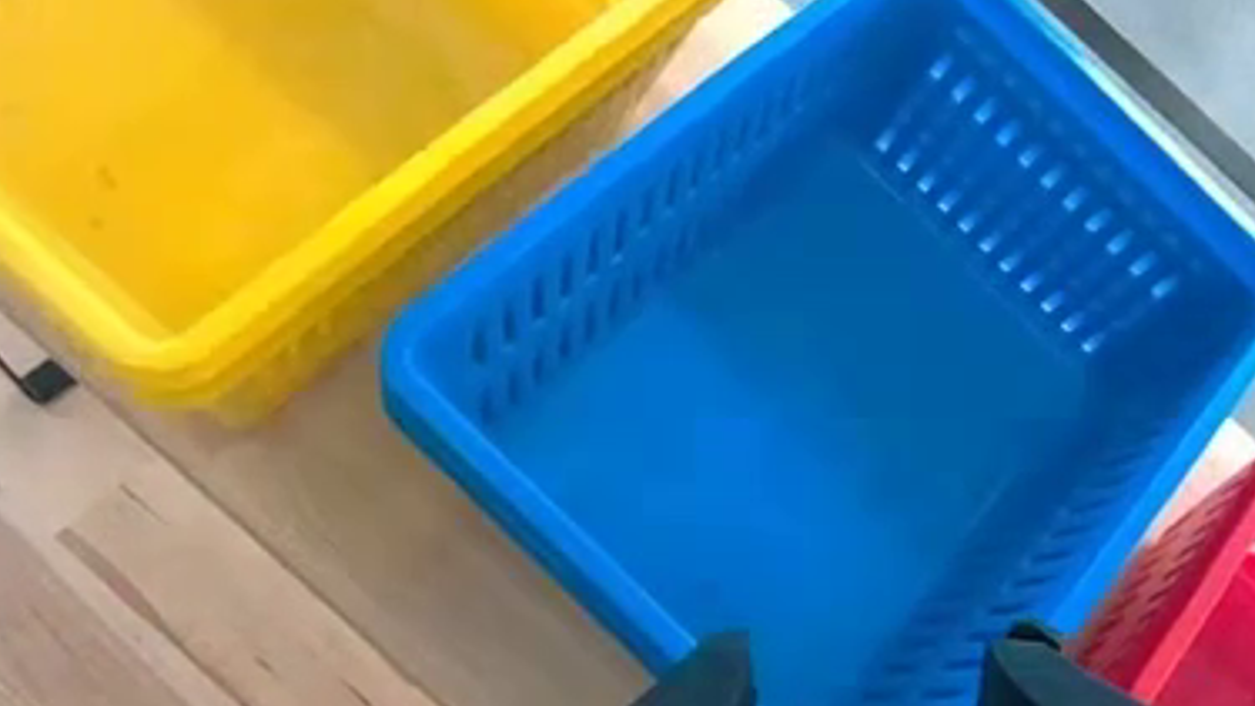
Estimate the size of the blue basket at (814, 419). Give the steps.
Physical span ~ 11.6 cm
Edges: (636, 136), (1103, 591)
Apparent span = sqrt((1103 - 636)**2 + (591 - 136)**2) = 652 px
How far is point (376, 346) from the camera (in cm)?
23.6
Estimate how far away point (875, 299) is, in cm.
26.4
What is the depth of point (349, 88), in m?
0.252
